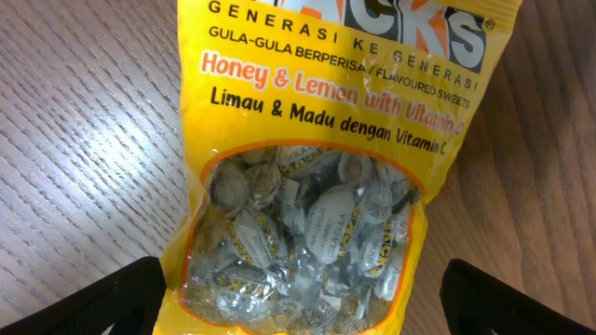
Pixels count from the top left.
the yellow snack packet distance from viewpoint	84 mm
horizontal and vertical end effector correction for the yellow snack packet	right 10 mm; up 55 mm
